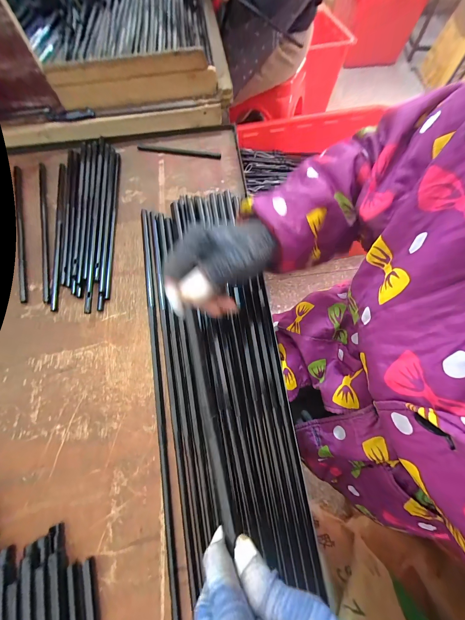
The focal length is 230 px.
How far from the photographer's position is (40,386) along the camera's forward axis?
30.8 centimetres

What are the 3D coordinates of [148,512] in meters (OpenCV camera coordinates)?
(-0.091, 0.219, 0.248)

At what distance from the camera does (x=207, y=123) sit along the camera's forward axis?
0.501m

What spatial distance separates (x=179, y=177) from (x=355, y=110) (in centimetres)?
95.6

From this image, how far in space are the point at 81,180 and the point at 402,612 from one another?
3.054 feet

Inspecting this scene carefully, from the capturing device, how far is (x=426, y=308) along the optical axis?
6.57 inches

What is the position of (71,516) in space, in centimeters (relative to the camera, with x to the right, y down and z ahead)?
(-17.6, 22.6, 25.0)

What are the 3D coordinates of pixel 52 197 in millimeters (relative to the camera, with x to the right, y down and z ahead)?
(-358, -224, 456)

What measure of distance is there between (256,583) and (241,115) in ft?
4.467

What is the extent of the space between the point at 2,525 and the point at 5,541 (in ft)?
0.054

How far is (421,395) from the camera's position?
0.532 ft

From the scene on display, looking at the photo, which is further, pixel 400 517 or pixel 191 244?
pixel 400 517

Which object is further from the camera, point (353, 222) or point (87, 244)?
point (87, 244)

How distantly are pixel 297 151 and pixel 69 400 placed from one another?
47.39 inches

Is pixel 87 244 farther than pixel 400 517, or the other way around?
pixel 87 244

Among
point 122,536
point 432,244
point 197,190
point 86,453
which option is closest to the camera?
point 432,244

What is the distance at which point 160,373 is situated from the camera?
302 mm

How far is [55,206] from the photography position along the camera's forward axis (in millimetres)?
447

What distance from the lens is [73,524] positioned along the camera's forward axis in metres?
0.248

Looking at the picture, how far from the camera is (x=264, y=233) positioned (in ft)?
0.751

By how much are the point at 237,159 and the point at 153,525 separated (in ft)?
1.948

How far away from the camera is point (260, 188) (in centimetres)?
91.9

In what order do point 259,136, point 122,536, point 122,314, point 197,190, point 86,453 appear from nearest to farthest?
point 122,536 < point 86,453 < point 122,314 < point 197,190 < point 259,136
